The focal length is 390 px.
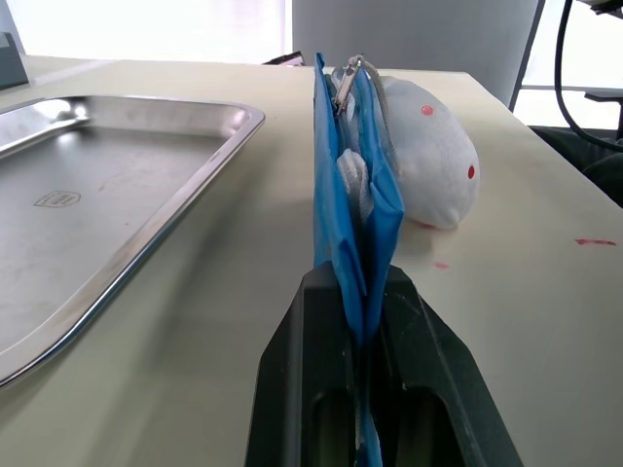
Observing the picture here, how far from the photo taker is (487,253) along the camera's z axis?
0.687 ft

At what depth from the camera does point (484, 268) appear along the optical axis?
0.199 m

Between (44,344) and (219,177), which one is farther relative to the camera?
(219,177)

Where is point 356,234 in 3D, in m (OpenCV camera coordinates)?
(0.009, 0.000, 0.080)

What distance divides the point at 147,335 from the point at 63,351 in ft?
0.098

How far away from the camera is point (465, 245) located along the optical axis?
21.4cm

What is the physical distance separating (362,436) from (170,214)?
140 mm

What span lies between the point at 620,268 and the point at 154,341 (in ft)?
0.768

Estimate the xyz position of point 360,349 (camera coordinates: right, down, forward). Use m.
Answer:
(0.009, 0.020, 0.067)

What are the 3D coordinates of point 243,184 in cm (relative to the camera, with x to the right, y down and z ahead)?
(-4.7, -3.4, 26.5)

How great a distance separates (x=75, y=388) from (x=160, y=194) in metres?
0.138

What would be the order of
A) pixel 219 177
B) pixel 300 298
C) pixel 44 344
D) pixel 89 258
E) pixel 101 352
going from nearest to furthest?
pixel 300 298
pixel 44 344
pixel 101 352
pixel 89 258
pixel 219 177

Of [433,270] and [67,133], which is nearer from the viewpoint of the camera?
[433,270]

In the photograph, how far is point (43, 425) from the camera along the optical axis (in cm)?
12.3

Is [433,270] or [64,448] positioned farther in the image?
[433,270]

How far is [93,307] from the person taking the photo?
13.0 centimetres

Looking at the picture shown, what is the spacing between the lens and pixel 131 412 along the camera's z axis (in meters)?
0.130

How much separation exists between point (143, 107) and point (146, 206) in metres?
0.146

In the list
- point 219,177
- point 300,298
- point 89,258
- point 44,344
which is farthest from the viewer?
point 219,177

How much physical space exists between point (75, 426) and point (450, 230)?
0.654 ft

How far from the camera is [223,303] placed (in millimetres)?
171

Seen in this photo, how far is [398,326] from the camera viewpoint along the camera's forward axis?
6.6cm

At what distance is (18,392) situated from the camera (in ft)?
0.431
